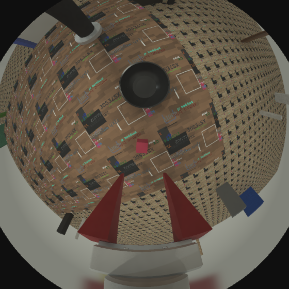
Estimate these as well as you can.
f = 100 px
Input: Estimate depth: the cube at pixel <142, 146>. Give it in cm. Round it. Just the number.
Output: 26
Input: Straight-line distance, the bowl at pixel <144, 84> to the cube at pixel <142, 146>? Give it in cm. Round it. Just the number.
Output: 15
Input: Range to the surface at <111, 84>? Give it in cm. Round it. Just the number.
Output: 23
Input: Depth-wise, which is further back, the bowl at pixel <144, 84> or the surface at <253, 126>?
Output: surface at <253, 126>
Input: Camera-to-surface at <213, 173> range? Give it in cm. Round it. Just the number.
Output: 139
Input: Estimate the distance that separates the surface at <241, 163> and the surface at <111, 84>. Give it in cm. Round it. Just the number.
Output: 231
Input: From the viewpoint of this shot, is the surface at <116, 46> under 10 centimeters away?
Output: Nope
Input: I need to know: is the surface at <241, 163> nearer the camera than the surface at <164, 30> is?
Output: Nope
